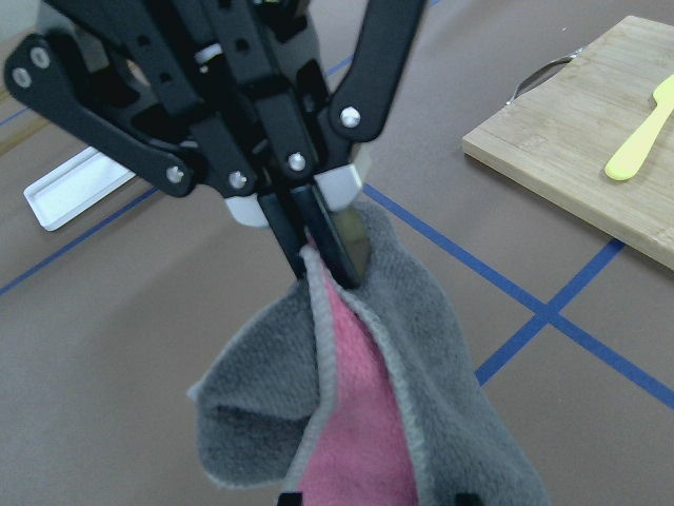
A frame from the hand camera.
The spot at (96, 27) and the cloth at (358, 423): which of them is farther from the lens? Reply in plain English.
The farther one is the cloth at (358, 423).
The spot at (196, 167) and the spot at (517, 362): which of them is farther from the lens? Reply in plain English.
The farther one is the spot at (517, 362).
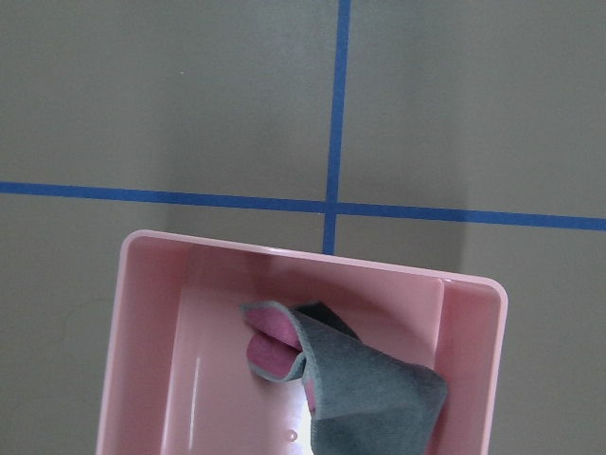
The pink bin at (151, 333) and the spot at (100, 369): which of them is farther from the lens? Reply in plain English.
The farther one is the spot at (100, 369).
